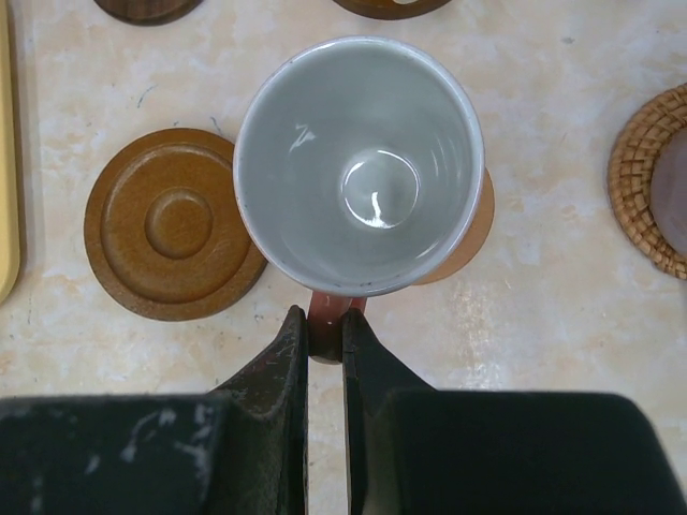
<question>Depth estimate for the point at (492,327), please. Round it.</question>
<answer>About 9 inches</answer>
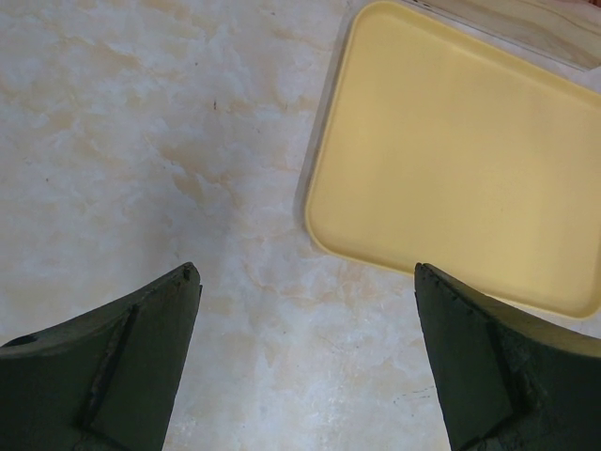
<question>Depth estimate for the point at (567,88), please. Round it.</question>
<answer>About 14 inches</answer>
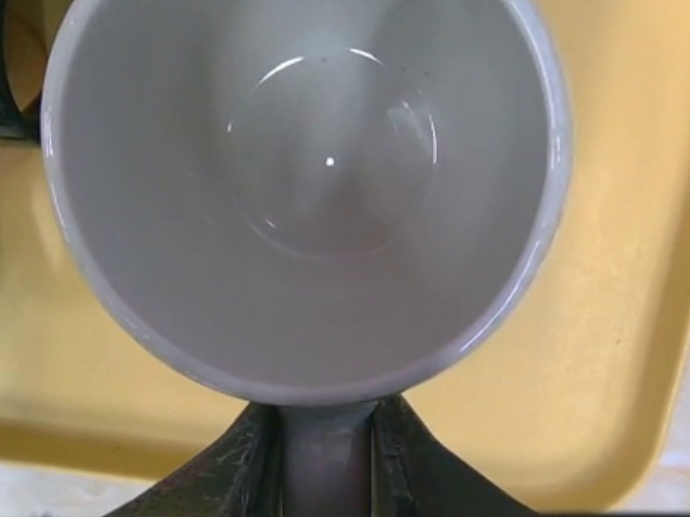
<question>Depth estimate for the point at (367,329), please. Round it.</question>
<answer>About 5 inches</answer>
